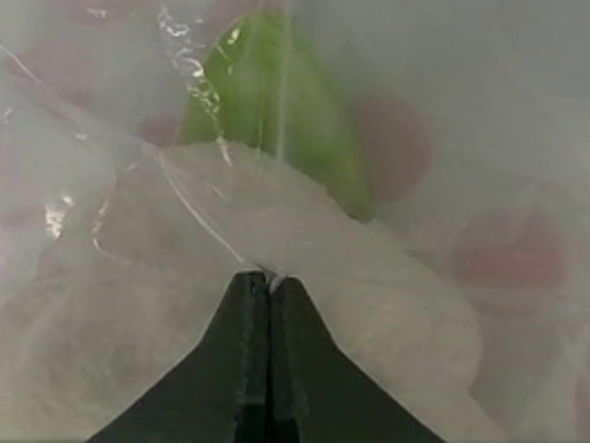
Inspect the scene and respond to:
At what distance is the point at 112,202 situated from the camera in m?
0.238

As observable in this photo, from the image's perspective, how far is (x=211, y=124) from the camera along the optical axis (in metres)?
0.219

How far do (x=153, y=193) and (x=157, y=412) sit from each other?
146 millimetres

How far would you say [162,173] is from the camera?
22.7 centimetres

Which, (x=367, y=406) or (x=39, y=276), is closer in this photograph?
(x=367, y=406)

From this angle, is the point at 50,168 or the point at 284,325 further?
the point at 50,168

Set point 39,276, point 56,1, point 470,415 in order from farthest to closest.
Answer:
point 39,276 → point 56,1 → point 470,415

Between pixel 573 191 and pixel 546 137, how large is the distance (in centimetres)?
1.3

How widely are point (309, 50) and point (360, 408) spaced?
12.8cm

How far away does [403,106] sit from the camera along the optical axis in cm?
19.9

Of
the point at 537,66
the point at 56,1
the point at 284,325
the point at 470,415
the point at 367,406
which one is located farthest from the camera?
the point at 56,1

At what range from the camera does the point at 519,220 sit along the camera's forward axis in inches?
7.68

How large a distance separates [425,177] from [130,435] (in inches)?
5.14

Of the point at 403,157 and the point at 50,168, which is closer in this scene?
the point at 403,157

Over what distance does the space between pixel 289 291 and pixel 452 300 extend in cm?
7.8

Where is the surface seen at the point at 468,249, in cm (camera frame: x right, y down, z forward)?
(3.9, 0.6, 20.1)

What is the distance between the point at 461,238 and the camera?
201mm

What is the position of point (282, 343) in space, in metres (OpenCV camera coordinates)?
(-0.002, 0.015, 0.112)

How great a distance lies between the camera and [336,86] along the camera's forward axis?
0.203m

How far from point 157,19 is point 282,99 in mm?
40

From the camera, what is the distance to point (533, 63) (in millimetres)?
186

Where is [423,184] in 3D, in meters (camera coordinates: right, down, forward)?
(0.029, -0.009, 0.201)

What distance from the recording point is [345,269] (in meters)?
0.206
